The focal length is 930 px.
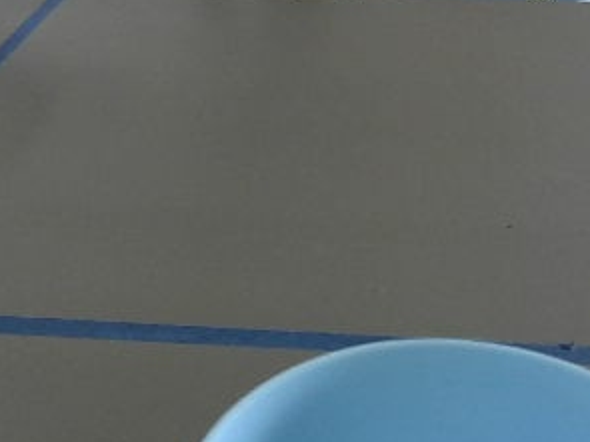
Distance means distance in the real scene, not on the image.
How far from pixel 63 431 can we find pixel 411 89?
29.5 centimetres

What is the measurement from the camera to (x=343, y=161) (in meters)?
0.418

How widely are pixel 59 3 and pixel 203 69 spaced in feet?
0.507

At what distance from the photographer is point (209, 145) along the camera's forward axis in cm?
43.0

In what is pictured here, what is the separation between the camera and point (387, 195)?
39.0 centimetres

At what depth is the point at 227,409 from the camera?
270mm

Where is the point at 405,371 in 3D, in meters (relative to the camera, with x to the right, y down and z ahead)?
(0.020, 0.027, 0.164)

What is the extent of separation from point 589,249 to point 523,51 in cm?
22.5

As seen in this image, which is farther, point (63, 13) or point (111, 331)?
point (63, 13)

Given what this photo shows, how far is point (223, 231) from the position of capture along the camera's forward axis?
361 millimetres

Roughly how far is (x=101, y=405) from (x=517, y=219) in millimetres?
187

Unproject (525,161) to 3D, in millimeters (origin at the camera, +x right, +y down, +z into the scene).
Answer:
(104, -27, 421)

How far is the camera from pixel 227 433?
152mm

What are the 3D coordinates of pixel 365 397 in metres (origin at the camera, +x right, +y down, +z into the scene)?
(0.013, 0.032, 0.165)

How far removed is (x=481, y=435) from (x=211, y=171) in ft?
0.851

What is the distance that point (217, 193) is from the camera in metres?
0.389

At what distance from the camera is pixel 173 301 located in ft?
1.046

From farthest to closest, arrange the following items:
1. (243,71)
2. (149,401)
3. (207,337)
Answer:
(243,71), (207,337), (149,401)

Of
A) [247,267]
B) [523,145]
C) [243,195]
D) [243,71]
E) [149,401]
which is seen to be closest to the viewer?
[149,401]

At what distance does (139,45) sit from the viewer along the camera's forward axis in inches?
21.56

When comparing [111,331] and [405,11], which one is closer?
[111,331]

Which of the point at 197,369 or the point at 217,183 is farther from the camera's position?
the point at 217,183

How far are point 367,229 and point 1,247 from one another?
0.139 m
